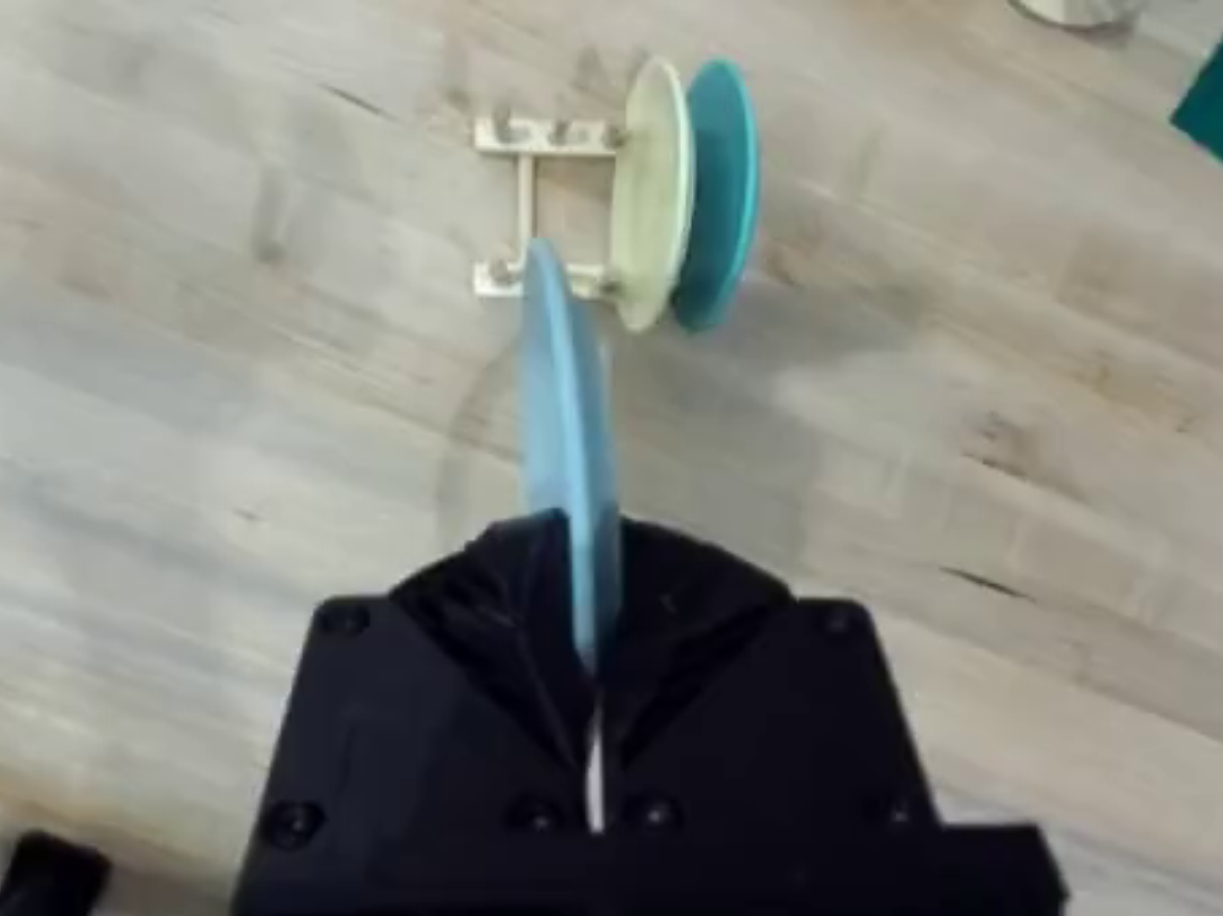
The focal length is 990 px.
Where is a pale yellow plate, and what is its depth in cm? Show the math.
Position in the image: (654, 166)
Opposite edges: (640, 331), (664, 62)
Span in pixels = √((664 − 640)² + (331 − 62)²) = 270 px
Physical span ≈ 10.8 cm
Depth = focal length × physical span / span in pixels = 990 × 10.8 / 270 = 39.6 cm
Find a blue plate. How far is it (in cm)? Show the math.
Position in the image: (719, 104)
Opposite edges: (709, 329), (730, 62)
Span in pixels = √((730 − 709)² + (329 − 62)²) = 268 px
Physical span ≈ 10.5 cm
Depth = focal length × physical span / span in pixels = 990 × 10.5 / 268 = 38.8 cm
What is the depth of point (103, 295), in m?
0.482
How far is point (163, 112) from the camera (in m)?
0.471
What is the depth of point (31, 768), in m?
0.511
